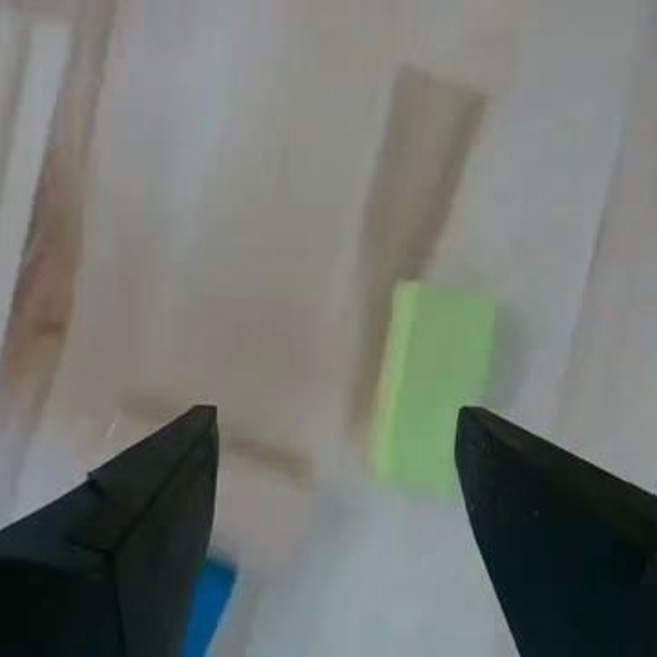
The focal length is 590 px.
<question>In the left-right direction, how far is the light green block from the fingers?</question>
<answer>Close to 0.04 metres to the right.</answer>
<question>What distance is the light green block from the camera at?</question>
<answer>0.19 metres or so.</answer>
